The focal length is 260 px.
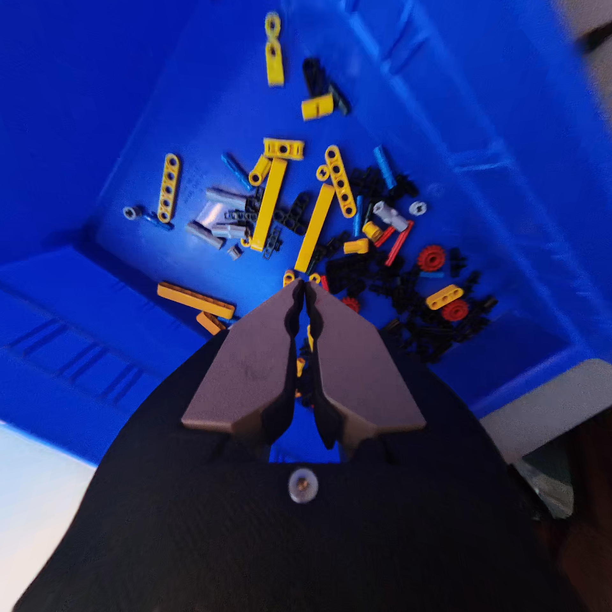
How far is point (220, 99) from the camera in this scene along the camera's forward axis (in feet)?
0.455

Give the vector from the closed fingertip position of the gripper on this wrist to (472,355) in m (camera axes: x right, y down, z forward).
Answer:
(0.128, 0.053, 0.044)

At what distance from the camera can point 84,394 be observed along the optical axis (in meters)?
0.133

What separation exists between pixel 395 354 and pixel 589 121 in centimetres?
7.5

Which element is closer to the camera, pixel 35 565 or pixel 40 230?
pixel 40 230

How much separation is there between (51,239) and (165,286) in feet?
0.216

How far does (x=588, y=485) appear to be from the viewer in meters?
0.257

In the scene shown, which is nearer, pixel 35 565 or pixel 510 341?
pixel 510 341

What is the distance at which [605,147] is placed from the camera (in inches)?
2.49

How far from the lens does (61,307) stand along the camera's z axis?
15.0 centimetres

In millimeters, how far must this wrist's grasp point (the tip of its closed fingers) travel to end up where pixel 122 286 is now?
136

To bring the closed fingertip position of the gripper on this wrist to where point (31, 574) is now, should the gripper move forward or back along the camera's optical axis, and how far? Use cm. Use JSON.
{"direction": "forward", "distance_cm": 30.0}

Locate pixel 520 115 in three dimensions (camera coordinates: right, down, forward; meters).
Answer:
(0.057, -0.050, 0.068)

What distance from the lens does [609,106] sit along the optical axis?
0.141 m

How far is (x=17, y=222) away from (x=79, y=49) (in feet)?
0.280

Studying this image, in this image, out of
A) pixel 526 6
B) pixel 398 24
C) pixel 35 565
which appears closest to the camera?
pixel 526 6

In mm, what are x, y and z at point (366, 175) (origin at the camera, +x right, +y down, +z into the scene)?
(35, -77, 151)

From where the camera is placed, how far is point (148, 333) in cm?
17.7

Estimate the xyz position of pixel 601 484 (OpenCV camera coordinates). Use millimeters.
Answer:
(286, 173, 248)

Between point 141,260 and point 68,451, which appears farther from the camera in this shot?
point 141,260

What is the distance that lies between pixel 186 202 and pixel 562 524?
0.440 metres

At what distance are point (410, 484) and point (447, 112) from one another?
0.110 meters

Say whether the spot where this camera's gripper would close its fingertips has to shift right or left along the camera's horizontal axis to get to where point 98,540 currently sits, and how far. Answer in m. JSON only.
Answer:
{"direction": "left", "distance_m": 0.037}

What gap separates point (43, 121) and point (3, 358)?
0.107 m

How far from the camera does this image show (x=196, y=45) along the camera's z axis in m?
0.129

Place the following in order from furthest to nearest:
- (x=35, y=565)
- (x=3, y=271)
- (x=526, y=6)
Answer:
1. (x=35, y=565)
2. (x=3, y=271)
3. (x=526, y=6)

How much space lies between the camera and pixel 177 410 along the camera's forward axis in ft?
0.222
